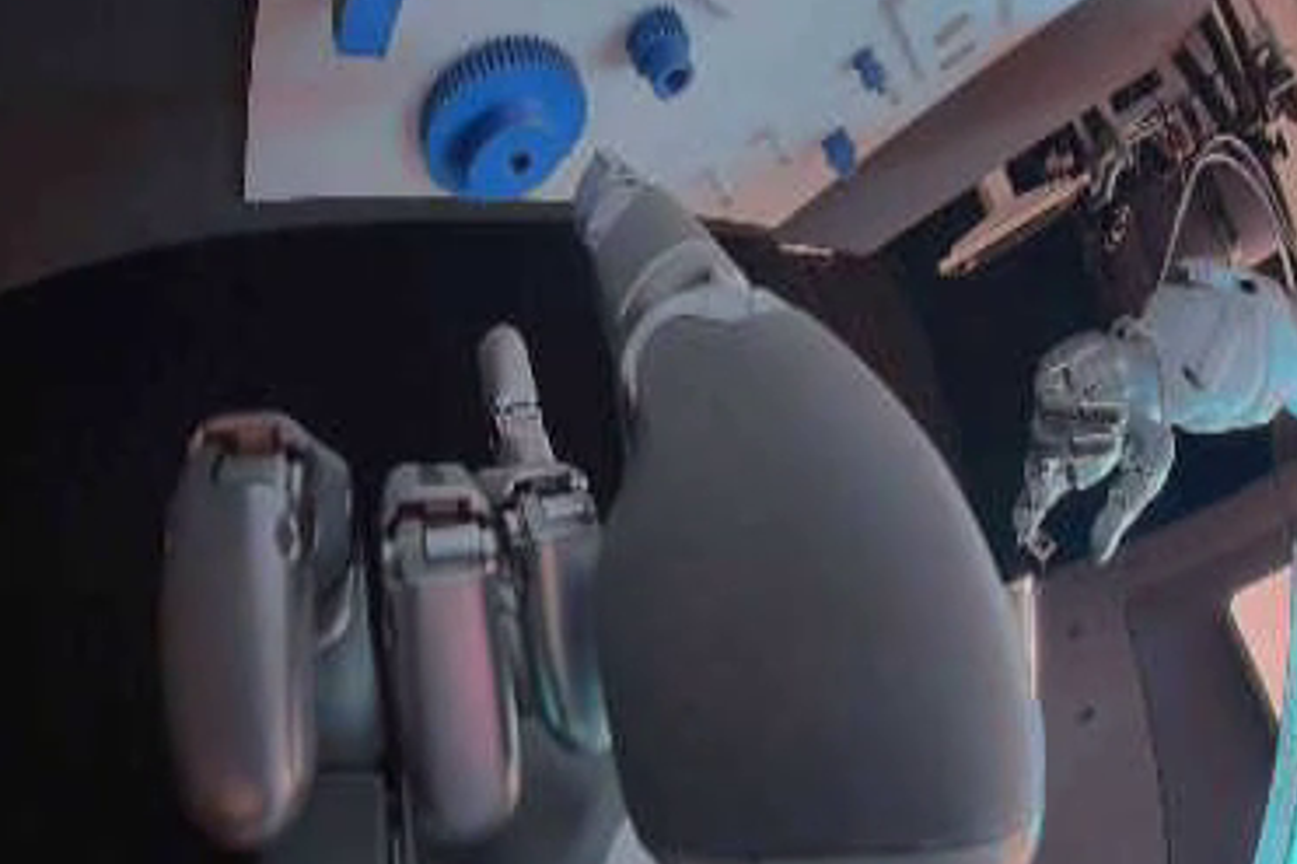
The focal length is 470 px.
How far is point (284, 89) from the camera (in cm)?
10.1
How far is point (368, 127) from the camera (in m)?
0.133
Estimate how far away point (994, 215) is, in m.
1.215
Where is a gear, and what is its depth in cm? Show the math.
Pixel: (505, 113)
Opposite edges: (503, 40), (503, 197)
Span in pixels = 197 − 40 = 157 px
Actual span ≈ 4.6 cm
Depth = focal length × actual span ÷ span in pixels = 470 × 4.6 ÷ 157 = 13.8 cm
